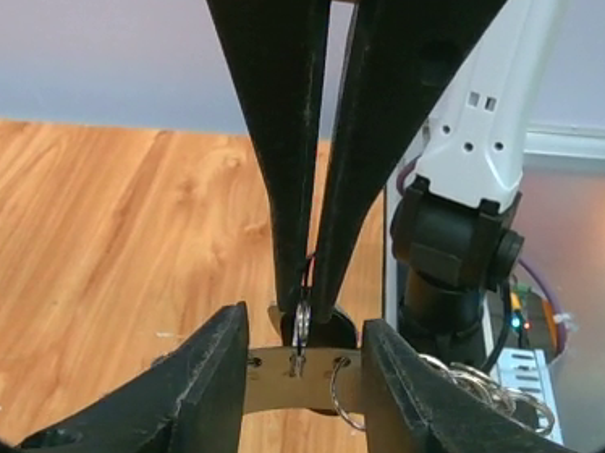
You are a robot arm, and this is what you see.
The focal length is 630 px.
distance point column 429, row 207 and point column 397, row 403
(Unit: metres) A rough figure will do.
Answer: 0.35 metres
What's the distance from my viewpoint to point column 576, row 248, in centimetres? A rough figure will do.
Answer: 61 centimetres
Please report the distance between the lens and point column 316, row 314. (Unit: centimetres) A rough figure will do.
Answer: 15 centimetres
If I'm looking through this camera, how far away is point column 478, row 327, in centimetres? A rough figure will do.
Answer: 51 centimetres
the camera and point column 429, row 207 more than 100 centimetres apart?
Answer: No
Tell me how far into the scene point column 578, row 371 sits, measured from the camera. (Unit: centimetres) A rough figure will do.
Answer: 50 centimetres
